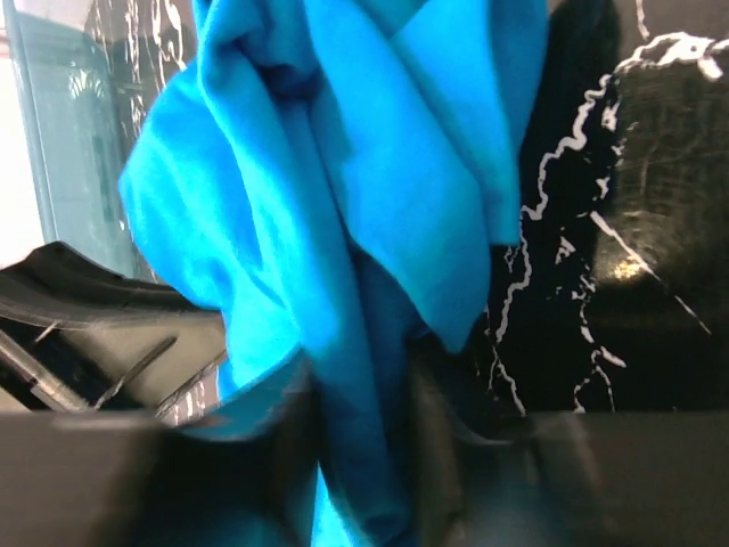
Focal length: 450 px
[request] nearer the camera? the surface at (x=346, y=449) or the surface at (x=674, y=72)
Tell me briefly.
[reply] The surface at (x=674, y=72) is the nearer one.
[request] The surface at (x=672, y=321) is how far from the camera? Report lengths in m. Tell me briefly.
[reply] Depth: 0.088 meters.
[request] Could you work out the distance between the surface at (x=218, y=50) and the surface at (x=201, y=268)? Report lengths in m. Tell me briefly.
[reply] Looks like 0.087 meters.
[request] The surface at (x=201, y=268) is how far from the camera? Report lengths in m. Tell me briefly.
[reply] I'd estimate 0.166 meters.
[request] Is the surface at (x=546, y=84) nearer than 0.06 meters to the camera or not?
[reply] No.
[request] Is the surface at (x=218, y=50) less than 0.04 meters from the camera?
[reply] No.
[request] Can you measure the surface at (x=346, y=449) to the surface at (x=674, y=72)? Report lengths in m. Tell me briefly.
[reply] Roughly 0.107 meters in a straight line.
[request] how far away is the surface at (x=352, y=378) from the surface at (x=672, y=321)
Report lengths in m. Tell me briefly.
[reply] Straight line: 0.069 meters.
